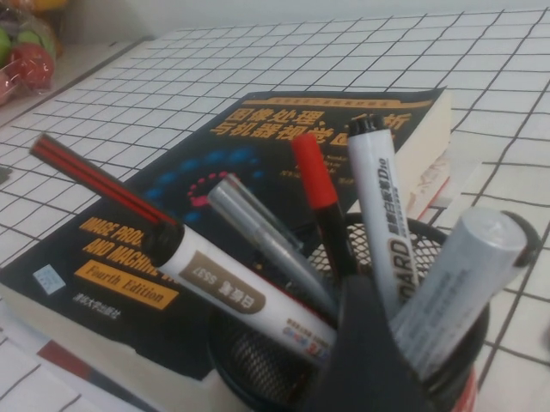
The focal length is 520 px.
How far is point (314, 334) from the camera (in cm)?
19.1
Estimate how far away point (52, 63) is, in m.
0.929
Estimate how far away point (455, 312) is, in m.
0.131
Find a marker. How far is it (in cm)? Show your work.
Location: (369, 141)
Edge pixels: (363, 220), (405, 212)
Apparent size = √((405 − 363)² + (220 − 212)²) = 43 px
True size ≈ 1.5 cm
Distance = focal length × true size / apparent size = 520 × 1.5 / 43 = 18.1 cm
